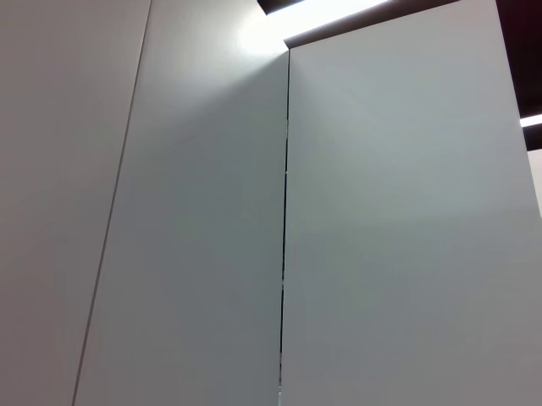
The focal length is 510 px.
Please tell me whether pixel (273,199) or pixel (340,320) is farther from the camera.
pixel (273,199)

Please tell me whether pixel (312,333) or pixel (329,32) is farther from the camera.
pixel (329,32)

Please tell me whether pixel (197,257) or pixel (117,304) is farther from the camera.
pixel (197,257)

